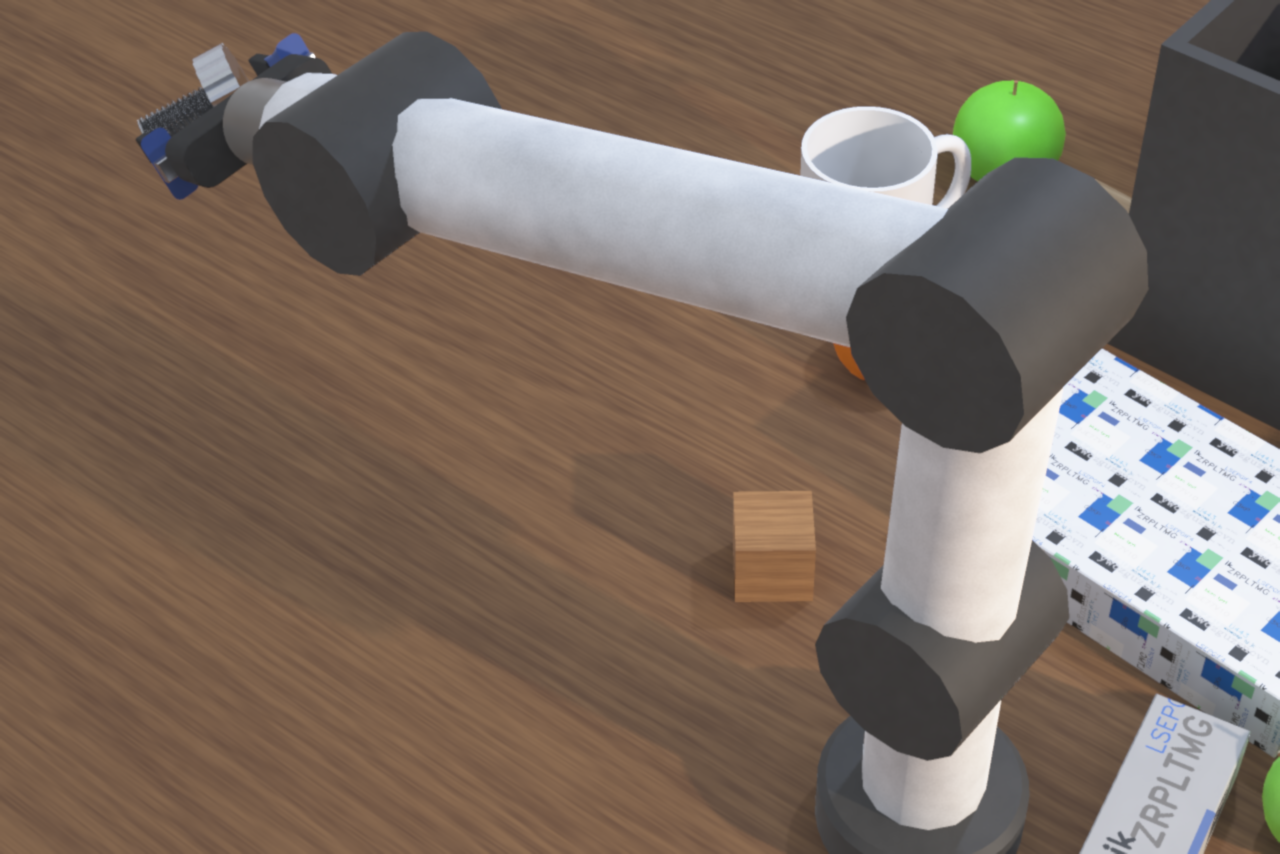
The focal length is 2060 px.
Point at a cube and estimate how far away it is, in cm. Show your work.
Pixel: (773, 546)
Edges: (774, 491), (774, 600)
Span in the image = 600 - 491 = 109 px
Actual span ≈ 5.9 cm
Depth = focal length * actual span / span in the image = 2060 * 5.9 / 109 = 111.5 cm
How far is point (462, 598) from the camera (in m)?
1.130
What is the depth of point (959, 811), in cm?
97.4
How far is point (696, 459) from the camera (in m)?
1.198
